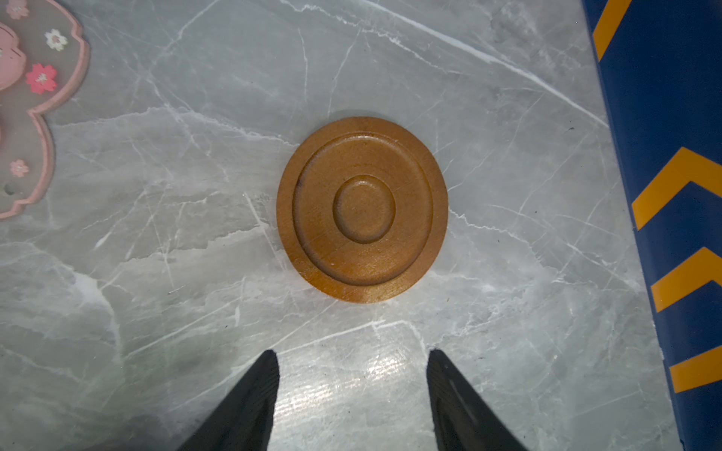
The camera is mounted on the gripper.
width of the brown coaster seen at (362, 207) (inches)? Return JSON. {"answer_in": 4.3}
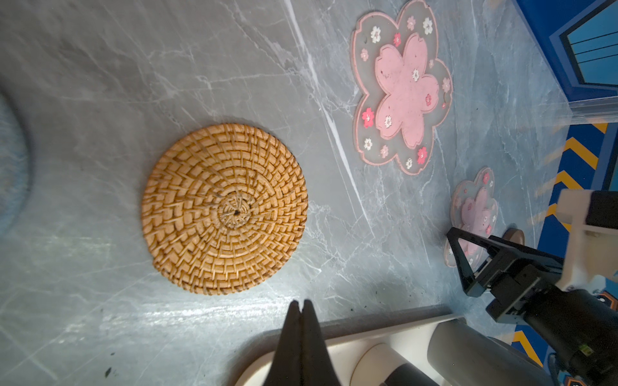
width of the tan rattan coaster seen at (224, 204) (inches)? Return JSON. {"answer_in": 4.1}
